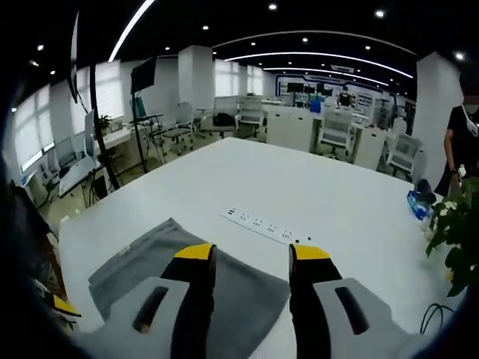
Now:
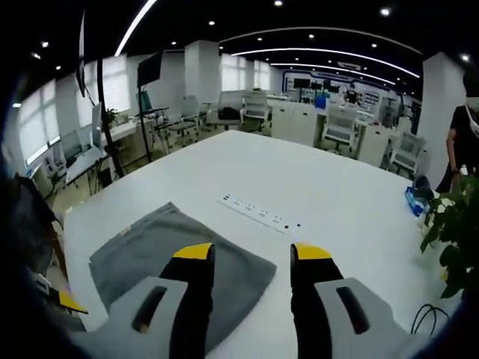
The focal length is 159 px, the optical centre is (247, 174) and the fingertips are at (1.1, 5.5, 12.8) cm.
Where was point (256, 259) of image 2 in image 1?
[269, 278]
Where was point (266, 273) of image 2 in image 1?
[281, 293]
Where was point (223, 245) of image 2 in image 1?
[232, 265]
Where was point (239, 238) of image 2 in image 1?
[249, 257]
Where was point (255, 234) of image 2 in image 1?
[265, 251]
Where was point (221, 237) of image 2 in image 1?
[230, 256]
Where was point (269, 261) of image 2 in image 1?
[283, 279]
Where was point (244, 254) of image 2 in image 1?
[256, 274]
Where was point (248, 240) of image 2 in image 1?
[258, 258]
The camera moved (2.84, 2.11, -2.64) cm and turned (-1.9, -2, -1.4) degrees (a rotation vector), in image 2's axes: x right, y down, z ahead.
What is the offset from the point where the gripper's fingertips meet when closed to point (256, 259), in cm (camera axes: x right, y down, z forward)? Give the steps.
Same point in image 1: (269, 278)
Lens distortion: too large to triangulate
Depth by eye ≈ 28.0 cm
Right of the camera ≈ 1.7 cm
Down from the camera ≈ 17.0 cm
From the fingertips = (right, down, depth) − fingertips = (1.7, 17.0, 28.0) − (1.1, 5.5, 12.8) = (0.6, 11.5, 15.2) cm
If I closed now, would that point be between the fingertips? no
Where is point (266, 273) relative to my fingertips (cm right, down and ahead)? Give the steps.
Same point in image 1: (281, 293)
Lens distortion: too large to triangulate
Depth by eye ≈ 26.2 cm
Right of the camera ≈ 3.7 cm
Down from the camera ≈ 19.3 cm
From the fingertips = (right, down, depth) − fingertips = (3.7, 19.3, 26.2) − (1.1, 5.5, 12.8) = (2.6, 13.8, 13.4) cm
If I closed now, would that point be between the fingertips? no
